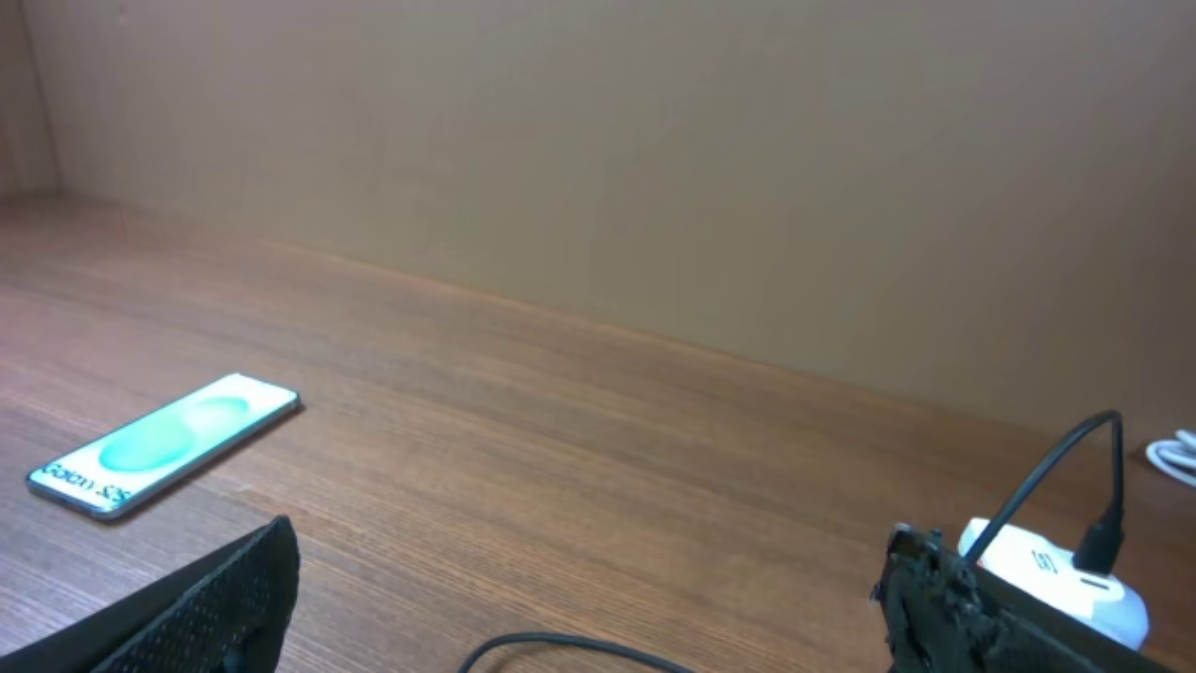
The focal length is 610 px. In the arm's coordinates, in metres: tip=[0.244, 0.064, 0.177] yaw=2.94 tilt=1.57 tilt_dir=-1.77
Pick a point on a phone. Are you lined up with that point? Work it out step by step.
Phone: pixel (105, 477)
Spot straight below the gripper: below the image
Offset right in the image ≈ -0.264 m
Offset up in the image ≈ 0.207 m
Image right, in the arm's axes = (cos(yaw), sin(yaw)) = (cos(2.94), sin(2.94)) = (-0.980, 0.200)
Image up, in the arm's axes = (-sin(yaw), cos(yaw)) = (-0.200, -0.980)
Move = offset right × image right + offset up × image up = -0.264 × (-0.980, 0.200) + 0.207 × (-0.200, -0.980) = (0.217, -0.256) m
Goal = tip + move = (0.244, 0.064) + (0.217, -0.256) = (0.461, -0.192) m
Distance to move = √(0.217² + (-0.256)²) = 0.336 m
Lined up (within 0.02 m)? 0.336 ≥ 0.02, so no
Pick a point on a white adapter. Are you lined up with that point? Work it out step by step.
White adapter: pixel (1023, 559)
Spot straight below the gripper: below the image
Offset right in the image ≈ 0.239 m
Offset up in the image ≈ 0.165 m
Image right, in the arm's axes = (cos(yaw), sin(yaw)) = (cos(2.94), sin(2.94)) = (-0.980, 0.200)
Image up, in the arm's axes = (-sin(yaw), cos(yaw)) = (-0.200, -0.980)
Move = offset right × image right + offset up × image up = 0.239 × (-0.980, 0.200) + 0.165 × (-0.200, -0.980) = (-0.267, -0.114) m
Goal = tip + move = (0.244, 0.064) + (-0.267, -0.114) = (-0.023, -0.050) m
Distance to move = √((-0.267)² + (-0.114)²) = 0.290 m
Lined up (within 0.02 m)? 0.290 ≥ 0.02, so no
